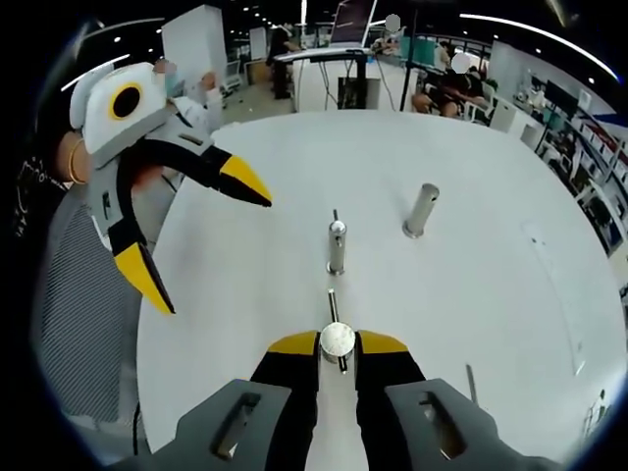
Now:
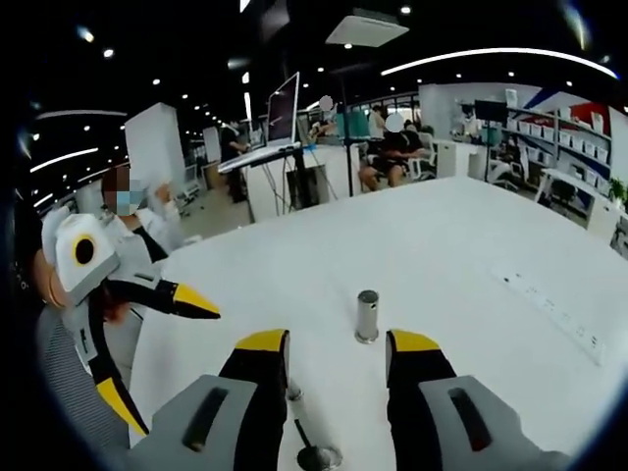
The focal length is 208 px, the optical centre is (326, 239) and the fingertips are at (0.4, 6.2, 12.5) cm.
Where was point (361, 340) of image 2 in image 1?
[408, 233]
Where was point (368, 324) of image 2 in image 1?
[419, 218]
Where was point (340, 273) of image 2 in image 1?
[393, 172]
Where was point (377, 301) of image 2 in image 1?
[437, 196]
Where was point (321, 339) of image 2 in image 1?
[369, 225]
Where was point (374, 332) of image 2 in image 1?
[420, 228]
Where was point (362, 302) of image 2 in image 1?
[424, 192]
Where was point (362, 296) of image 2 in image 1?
[425, 187]
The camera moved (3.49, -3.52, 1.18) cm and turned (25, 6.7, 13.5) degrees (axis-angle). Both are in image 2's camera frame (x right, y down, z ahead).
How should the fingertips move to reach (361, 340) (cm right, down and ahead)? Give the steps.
Match in image 1: (408, 233)
Lens distortion: small
Corrected for the turn = (408, 233) rotated by (-25, -6.7, -13.5) degrees = (393, 309)
Disparity in x = 393 - 361 = 32 px
Pixels from centre = 393 - 326 = 67 px
Depth = (focal length × move right - pixels from centre × move ahead) / disparity = (208 × 3.49 - 67 × 1.18) / 32 = (725.92 - 79.06) / 32 = 646.86 / 32 = 20.2 cm
Right of the camera ≈ 3.7 cm
Down from the camera ≈ 10.7 cm
Offset = (right, down, depth) - fingertips = (3.7, 10.7, 20.2) - (0.4, 6.2, 12.5) = (3.3, 4.5, 7.7) cm
Between the fingers? no
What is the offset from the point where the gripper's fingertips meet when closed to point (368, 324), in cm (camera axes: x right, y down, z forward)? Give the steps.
Match in image 1: (419, 218)
Lens distortion: too large to triangulate
Depth by eye ≈ 19.2 cm
Right of the camera ≈ 4.1 cm
Down from the camera ≈ 8.4 cm
Offset = (right, down, depth) - fingertips = (4.1, 8.4, 19.2) - (0.4, 6.2, 12.5) = (3.7, 2.2, 6.7) cm
Between the fingers? no
